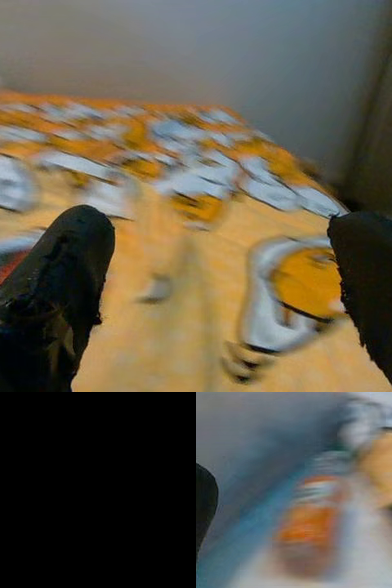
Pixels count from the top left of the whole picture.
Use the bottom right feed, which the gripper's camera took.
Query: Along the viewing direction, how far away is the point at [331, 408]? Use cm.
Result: 50.0
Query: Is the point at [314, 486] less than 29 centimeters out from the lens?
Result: no
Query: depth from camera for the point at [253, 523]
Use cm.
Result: 45.6
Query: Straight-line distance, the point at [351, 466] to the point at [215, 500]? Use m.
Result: 0.402
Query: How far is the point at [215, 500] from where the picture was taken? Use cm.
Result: 10.8
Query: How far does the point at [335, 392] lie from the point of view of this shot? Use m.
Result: 0.513
